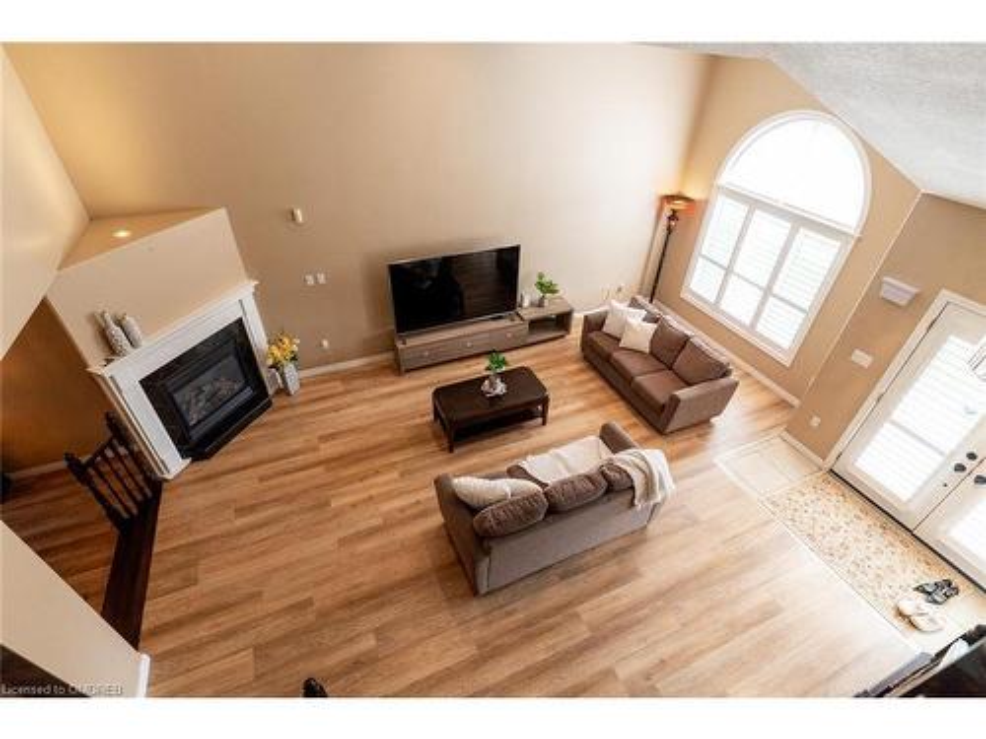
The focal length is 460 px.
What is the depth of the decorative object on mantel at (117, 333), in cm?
349.4
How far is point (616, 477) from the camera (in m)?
3.266
